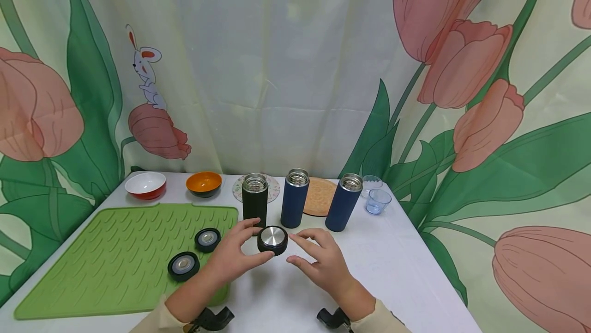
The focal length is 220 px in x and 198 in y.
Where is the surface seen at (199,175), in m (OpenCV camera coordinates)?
(-0.312, 0.032, 0.722)

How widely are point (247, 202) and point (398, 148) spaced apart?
646 millimetres

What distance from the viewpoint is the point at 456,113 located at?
0.704 m

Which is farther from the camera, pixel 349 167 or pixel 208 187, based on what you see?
pixel 349 167

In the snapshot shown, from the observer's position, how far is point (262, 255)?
1.360 ft

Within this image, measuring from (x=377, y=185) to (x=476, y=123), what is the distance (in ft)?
1.136

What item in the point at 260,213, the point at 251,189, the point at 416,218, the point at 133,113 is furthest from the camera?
the point at 416,218

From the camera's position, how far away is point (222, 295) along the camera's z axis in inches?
18.81

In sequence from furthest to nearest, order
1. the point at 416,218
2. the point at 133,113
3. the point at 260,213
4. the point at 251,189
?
the point at 416,218 > the point at 133,113 > the point at 260,213 > the point at 251,189

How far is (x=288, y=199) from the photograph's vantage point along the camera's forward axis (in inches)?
23.89

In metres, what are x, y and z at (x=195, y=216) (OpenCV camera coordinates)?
(-0.299, 0.170, 0.661)

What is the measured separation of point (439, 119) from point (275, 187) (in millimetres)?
643

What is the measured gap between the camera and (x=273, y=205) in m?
0.773

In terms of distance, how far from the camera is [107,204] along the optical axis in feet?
2.199

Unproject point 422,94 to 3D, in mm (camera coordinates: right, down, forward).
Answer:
(440, -272, 732)

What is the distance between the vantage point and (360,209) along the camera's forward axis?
75.6 centimetres

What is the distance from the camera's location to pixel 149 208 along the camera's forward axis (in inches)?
26.55

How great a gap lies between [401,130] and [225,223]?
70.5cm

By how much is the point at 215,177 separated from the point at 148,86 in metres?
0.358

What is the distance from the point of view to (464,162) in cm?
58.7

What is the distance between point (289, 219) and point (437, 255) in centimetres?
45.0

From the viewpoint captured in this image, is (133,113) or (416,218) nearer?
(133,113)

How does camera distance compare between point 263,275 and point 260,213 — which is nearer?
point 263,275
